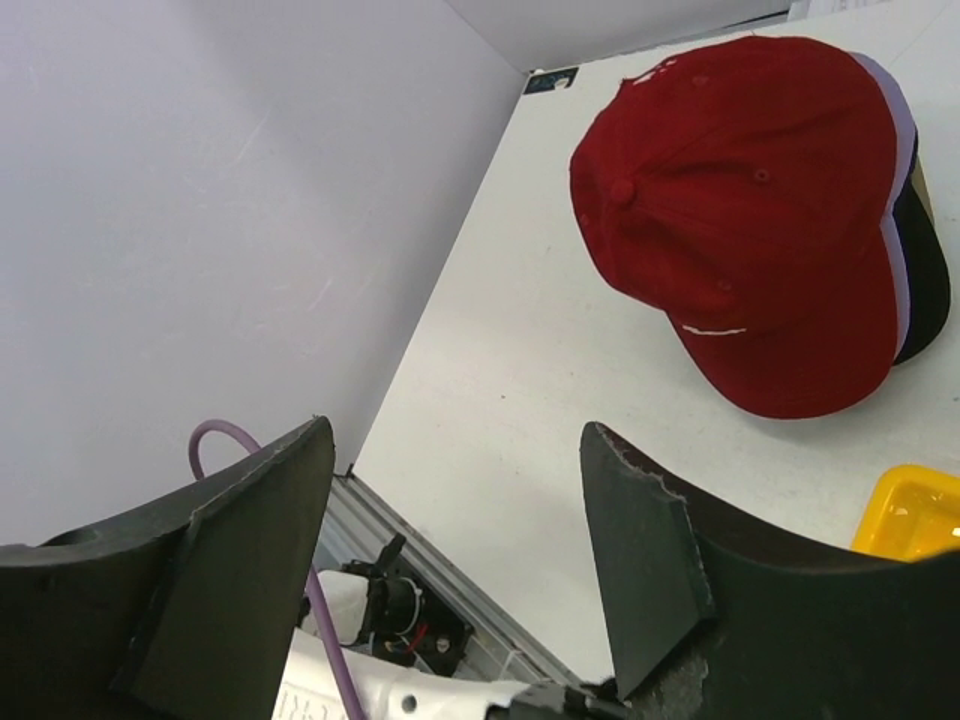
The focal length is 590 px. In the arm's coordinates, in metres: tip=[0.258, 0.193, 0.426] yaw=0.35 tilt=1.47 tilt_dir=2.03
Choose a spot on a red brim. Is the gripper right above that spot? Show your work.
Red brim: at (812, 368)
Going straight down, the gripper lands at: (885, 612)
Gap right in the picture ~ 0.021 m, after correcting for the viewing angle (in raw pixels, the point is left of the landing spot)
Gap up in the picture ~ 0.143 m
Picture right, in the arm's axes = (cos(yaw), sin(yaw)) = (cos(0.35), sin(0.35)) = (0.939, 0.343)
Picture up, in the arm's axes = (-sin(yaw), cos(yaw)) = (-0.343, 0.939)
Move = gap right * picture right + gap up * picture up = 0.021 * (0.939, 0.343) + 0.143 * (-0.343, 0.939) = (-0.029, 0.141) m
New position = tip + move = (0.258, 0.193) + (-0.029, 0.141) = (0.229, 0.334) m
Length of the move = sqrt((-0.029)**2 + 0.141**2) = 0.144 m
Lined up (within 0.02 m)? 0.144 >= 0.02, so no
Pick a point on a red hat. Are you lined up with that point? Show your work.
Red hat: at (747, 203)
Going straight down, the gripper lands at: (885, 612)
Gap right in the picture ~ 0.043 m, after correcting for the viewing angle (in raw pixels, the point is left of the landing spot)
Gap up in the picture ~ 0.180 m
Picture right, in the arm's axes = (cos(yaw), sin(yaw)) = (cos(0.35), sin(0.35)) = (0.939, 0.343)
Picture up, in the arm's axes = (-sin(yaw), cos(yaw)) = (-0.343, 0.939)
Move = gap right * picture right + gap up * picture up = 0.043 * (0.939, 0.343) + 0.180 * (-0.343, 0.939) = (-0.021, 0.184) m
New position = tip + move = (0.258, 0.193) + (-0.021, 0.184) = (0.237, 0.377) m
Length of the move = sqrt((-0.021)**2 + 0.184**2) = 0.185 m
Lined up (within 0.02 m)? 0.185 >= 0.02, so no
